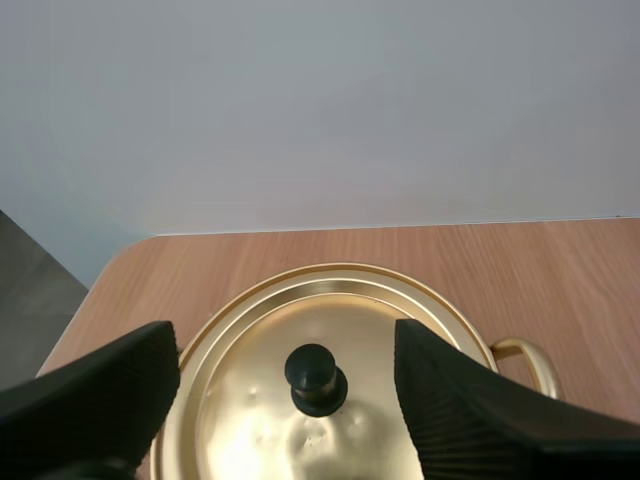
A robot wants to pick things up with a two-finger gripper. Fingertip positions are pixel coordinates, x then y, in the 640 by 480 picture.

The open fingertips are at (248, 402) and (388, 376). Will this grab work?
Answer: Yes

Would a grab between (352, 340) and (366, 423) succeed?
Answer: No

